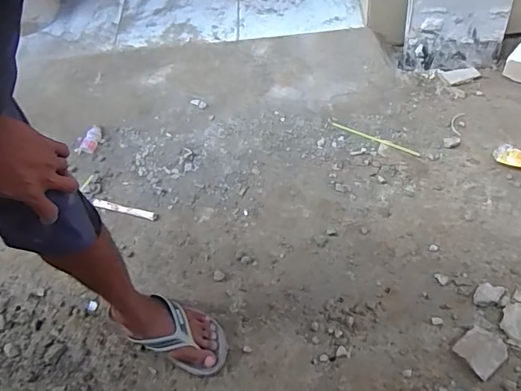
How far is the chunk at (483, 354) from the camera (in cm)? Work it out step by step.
Edge pixels: (465, 333), (499, 368)
Actual span: about 9.4 cm
Span in pixels = sqrt((499 - 465)^2 + (368 - 333)^2) = 49 px
Focal length: about 460 px
Depth = focal length * actual span / span in pixels = 460 * 9.4 / 49 = 88.2 cm
